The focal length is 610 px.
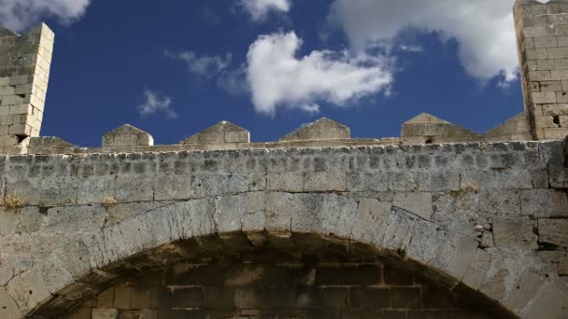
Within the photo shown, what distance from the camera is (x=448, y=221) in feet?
17.8

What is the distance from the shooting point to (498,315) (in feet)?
19.0

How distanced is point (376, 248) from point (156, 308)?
2.50 m

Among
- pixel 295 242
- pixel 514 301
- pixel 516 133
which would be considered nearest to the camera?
pixel 514 301

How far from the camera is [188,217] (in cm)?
571

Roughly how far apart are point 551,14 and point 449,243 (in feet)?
21.6

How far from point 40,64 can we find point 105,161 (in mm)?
6640

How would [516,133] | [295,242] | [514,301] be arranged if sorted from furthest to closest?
[516,133], [295,242], [514,301]

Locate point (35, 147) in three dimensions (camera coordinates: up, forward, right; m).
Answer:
(0.22, 11.28, -4.60)

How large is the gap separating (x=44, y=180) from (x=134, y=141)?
13.7ft

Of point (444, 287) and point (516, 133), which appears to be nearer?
point (444, 287)

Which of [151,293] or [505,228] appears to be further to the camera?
[151,293]

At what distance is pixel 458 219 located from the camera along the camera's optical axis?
17.8 feet

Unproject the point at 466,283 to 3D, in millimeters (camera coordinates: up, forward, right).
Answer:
(-1055, 5203, 1557)

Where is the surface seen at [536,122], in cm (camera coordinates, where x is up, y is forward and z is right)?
(58, 966, 400)

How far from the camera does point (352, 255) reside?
621cm

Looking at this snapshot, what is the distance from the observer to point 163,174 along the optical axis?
594cm

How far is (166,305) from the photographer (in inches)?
253

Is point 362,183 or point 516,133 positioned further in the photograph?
point 516,133

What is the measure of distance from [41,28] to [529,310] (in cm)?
1035

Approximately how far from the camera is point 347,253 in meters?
6.17

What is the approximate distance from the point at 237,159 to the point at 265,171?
302 mm

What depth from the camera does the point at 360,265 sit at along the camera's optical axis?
6277 millimetres
